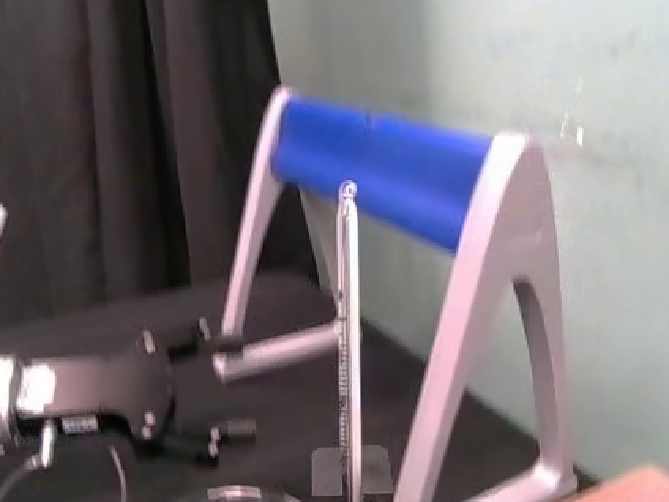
The surface at (78, 297) has a depth from the camera of 117.9 cm.
In the real scene, the surface at (385, 210) and the surface at (78, 297) are separated by 92.6 cm, point to point.
The surface at (65, 463) lies at a distance from the surface at (548, 469) of about 37.9 cm.
Of the surface at (660, 101) and the surface at (385, 210), the more distant from the viewpoint is the surface at (660, 101).
